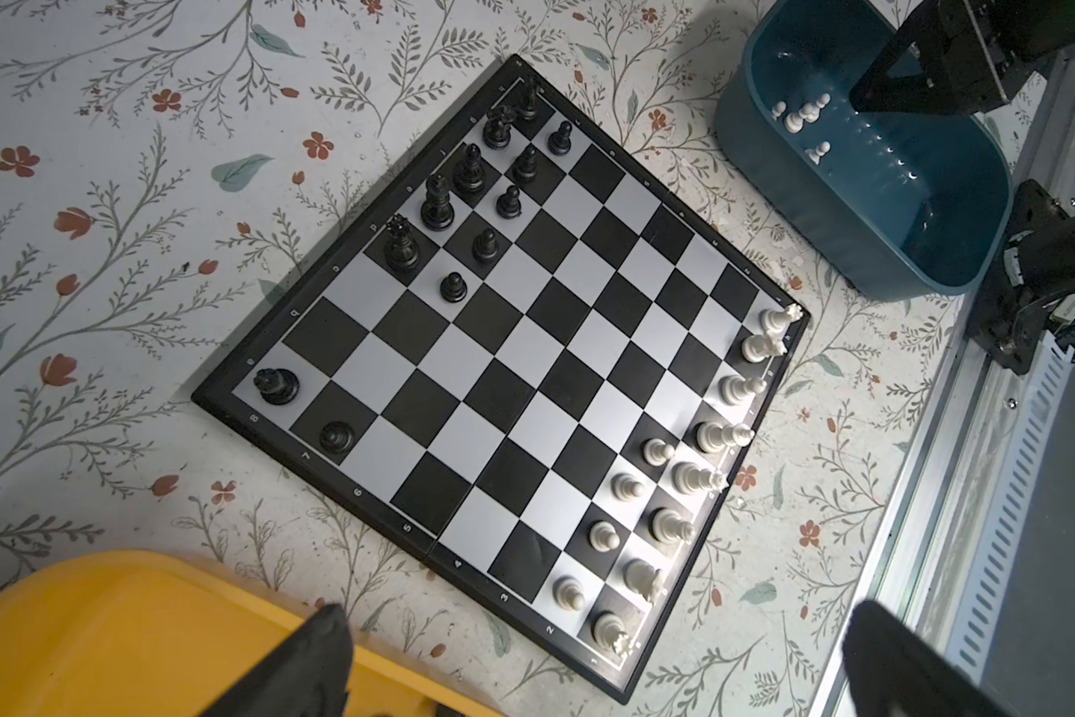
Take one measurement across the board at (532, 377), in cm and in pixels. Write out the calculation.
Actual size ≈ 27.7 cm
Edges: (407, 551), (667, 190)
Size in pixels = √((667 − 407)² + (551 − 190)²) = 445 px
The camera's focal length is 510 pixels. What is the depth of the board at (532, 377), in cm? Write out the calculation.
Depth = focal length × actual size / size in pixels = 510 × 27.7 / 445 = 31.7 cm
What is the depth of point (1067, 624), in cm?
42.7
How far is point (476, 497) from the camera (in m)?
0.289
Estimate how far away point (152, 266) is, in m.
0.276
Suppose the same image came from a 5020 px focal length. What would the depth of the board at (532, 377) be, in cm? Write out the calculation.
Depth = focal length × actual size / size in pixels = 5020 × 27.7 / 445 = 312.5 cm
